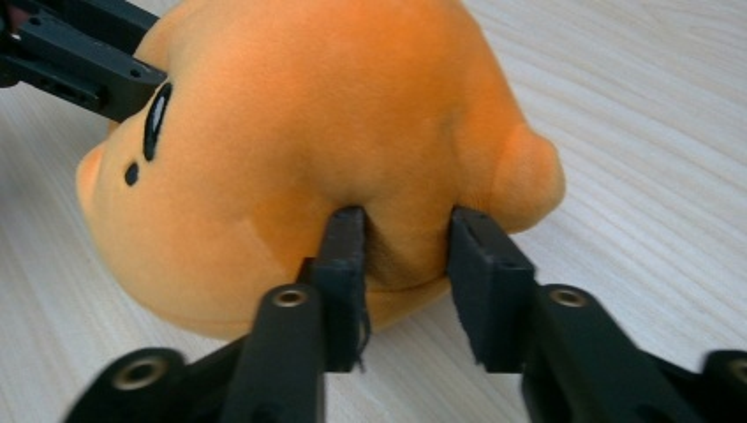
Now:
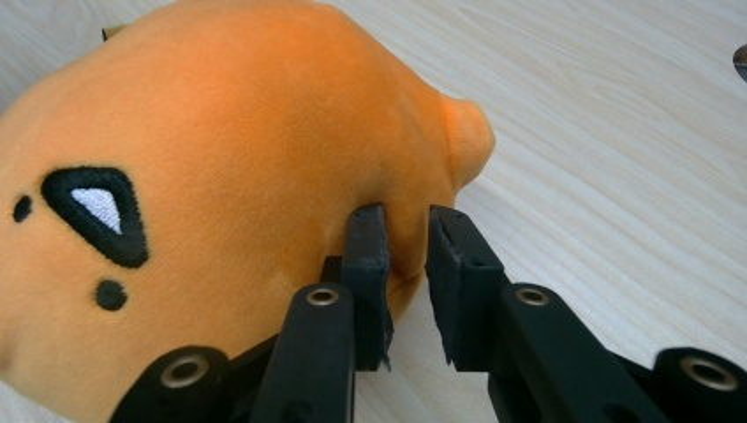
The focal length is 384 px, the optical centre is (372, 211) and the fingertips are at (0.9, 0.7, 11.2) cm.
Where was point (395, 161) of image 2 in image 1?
[478, 85]
